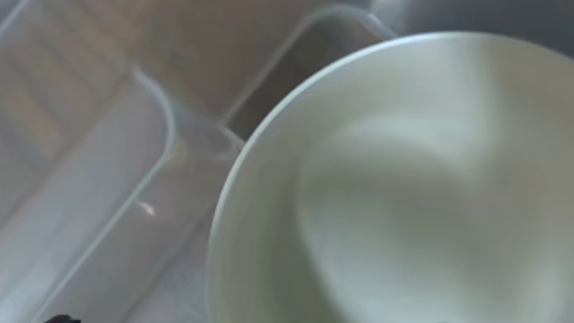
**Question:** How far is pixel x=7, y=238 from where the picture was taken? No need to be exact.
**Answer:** 20 centimeters.

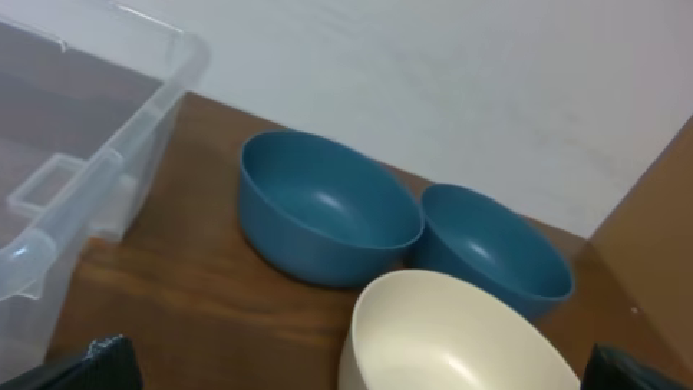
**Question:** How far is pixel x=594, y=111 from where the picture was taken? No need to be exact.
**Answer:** 62 centimeters.

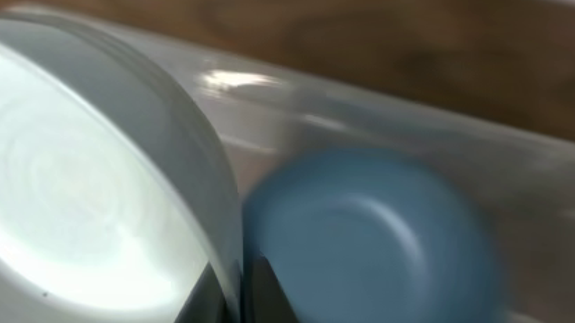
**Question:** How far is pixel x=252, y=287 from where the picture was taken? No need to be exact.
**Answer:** 8 centimeters.

